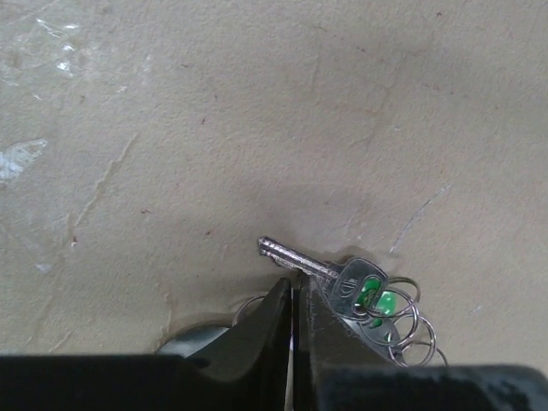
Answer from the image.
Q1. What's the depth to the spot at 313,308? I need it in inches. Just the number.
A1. 4.3

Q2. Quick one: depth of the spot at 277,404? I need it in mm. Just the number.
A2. 91

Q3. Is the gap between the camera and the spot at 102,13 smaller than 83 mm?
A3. No.

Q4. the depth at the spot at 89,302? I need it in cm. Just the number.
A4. 14.5

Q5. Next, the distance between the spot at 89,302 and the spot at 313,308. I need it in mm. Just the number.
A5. 83

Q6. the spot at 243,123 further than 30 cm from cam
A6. No.

